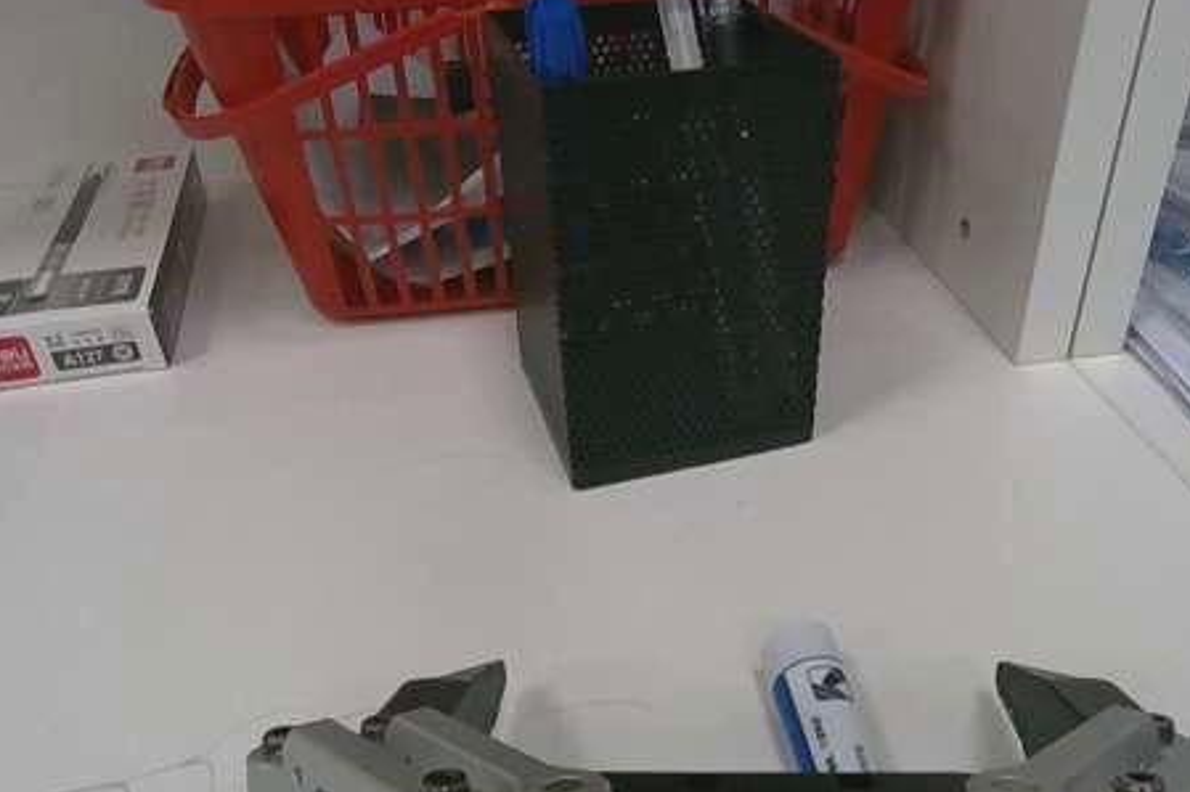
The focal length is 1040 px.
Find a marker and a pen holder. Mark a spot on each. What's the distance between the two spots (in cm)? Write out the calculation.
Marker: pixel (817, 708), depth ≈ 20.0 cm
Pen holder: pixel (666, 192), depth ≈ 24.3 cm
Difference across the image ≈ 11.4 cm
Depth difference = 24.3 − 20.0 = 4.3 cm
Distance = √(difference across the image² + depth difference²) = √(11.4² + 4.3²) = 12.2 cm
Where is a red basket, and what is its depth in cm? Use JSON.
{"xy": [329, 1], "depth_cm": 27.7}
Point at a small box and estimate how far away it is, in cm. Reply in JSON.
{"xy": [75, 297], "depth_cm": 32.6}
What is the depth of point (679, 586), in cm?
25.3
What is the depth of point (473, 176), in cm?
32.5
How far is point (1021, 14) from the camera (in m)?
0.304
